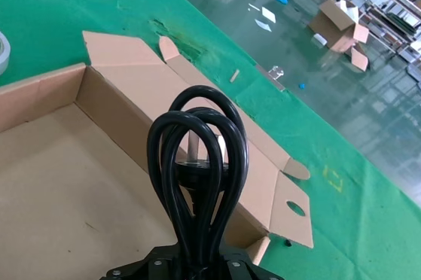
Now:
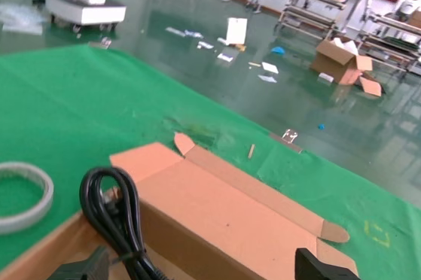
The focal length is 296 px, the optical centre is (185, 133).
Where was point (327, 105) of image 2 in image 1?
[313, 67]
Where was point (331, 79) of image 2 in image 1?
[324, 42]
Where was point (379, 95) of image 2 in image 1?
[363, 70]
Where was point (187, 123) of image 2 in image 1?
[174, 31]
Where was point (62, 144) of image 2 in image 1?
[28, 11]
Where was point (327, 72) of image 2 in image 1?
[322, 34]
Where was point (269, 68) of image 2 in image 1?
[267, 16]
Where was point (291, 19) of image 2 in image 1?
out of view
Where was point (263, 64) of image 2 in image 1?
[263, 9]
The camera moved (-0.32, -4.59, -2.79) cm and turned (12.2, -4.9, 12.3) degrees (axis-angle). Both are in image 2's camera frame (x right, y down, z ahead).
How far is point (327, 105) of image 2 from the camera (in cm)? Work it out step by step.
In image 1: (313, 67)
Lens distortion: small
With the camera's turn undone = (313, 67) rotated by (-12.2, 4.9, -12.3) degrees = (328, 101)
Shift in y = 101 − 105 = -4 px, too small to triangulate
Estimated depth ≈ 324.0 cm
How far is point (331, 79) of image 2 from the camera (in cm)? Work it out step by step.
In image 1: (324, 42)
Lens distortion: small
With the camera's turn undone = (324, 42) rotated by (-12.2, 4.9, -12.3) degrees = (332, 76)
Shift in y = 76 − 79 = -3 px, too small to triangulate
Estimated depth ≈ 380.2 cm
